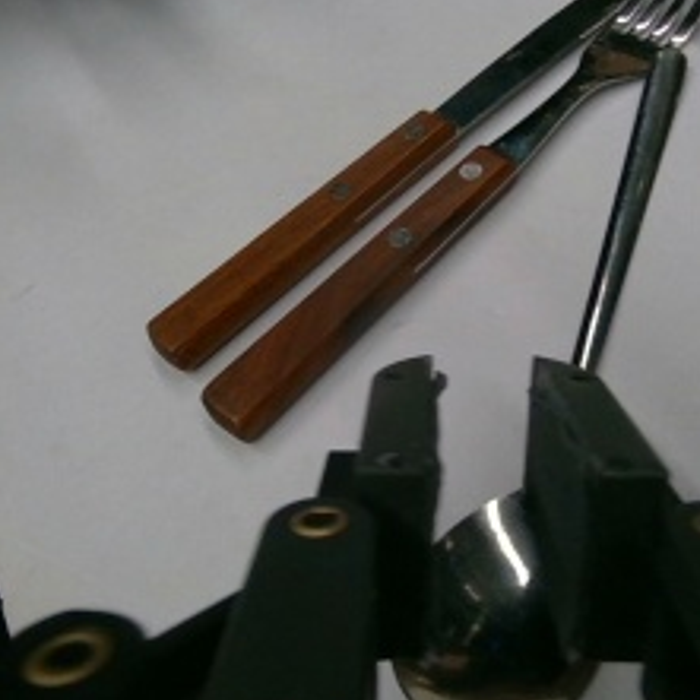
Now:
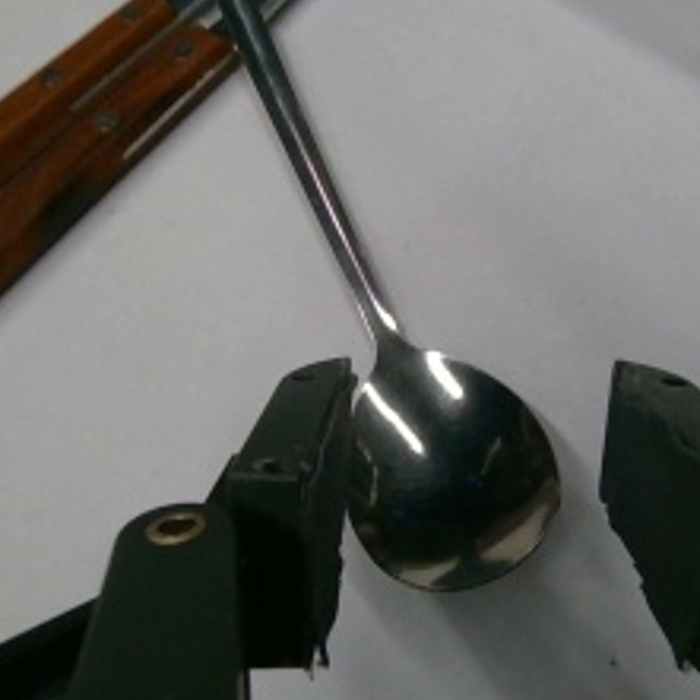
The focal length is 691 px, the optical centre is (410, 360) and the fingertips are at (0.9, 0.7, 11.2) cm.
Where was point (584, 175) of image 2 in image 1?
out of view
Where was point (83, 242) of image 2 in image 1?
[372, 353]
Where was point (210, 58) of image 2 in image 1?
[495, 178]
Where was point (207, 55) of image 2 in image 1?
[493, 174]
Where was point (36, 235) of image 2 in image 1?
[333, 346]
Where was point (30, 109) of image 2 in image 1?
[323, 220]
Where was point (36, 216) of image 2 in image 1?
[337, 327]
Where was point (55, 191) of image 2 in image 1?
[356, 302]
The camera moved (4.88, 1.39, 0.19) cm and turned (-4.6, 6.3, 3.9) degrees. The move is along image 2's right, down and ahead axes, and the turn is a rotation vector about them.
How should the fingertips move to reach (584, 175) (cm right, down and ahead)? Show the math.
Same point in image 1: out of view, so can't triangulate
Estimated depth ~ 15.0 cm
Right of the camera = (x - centre x) * depth / focal length = (584 - 410) * 15.0 / 691 = 3.8 cm
Down from the camera = (y - centre y) * depth / focal length = (175 - 360) * 15.0 / 691 = -4.0 cm
From the fingertips = (right, down, depth) - fingertips = (3.8, -4.0, 15.0) - (0.9, 0.7, 11.2) = (2.9, -4.7, 3.8) cm
Between the fingers? no
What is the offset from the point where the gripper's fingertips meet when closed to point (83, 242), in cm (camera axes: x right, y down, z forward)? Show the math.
Same point in image 1: (372, 353)
Lens distortion: small
Corrected for the turn = (372, 353) rotated by (4.6, -6.3, -3.9) degrees = (292, 302)
Parallax in x = 292 - 83 = 209 px
Pixels from centre = 292 - 410 = -118 px
Depth = (focal length * move right - pixels from centre * move ahead) / parallax = (691 * 4.88 - (-118) * 0.19) / 209 = (3372.08 - (-22.42)) / 209 = 3394.5 / 209 = 16.2 cm
Right of the camera = (x - centre x) * depth / focal length = (83 - 410) * 16.2 / 691 = -7.7 cm
Down from the camera = (y - centre y) * depth / focal length = (242 - 360) * 16.2 / 691 = -2.8 cm
From the fingertips = (right, down, depth) - fingertips = (-7.7, -2.8, 16.2) - (0.9, 0.7, 11.2) = (-8.6, -3.5, 5.0) cm
Between the fingers? no
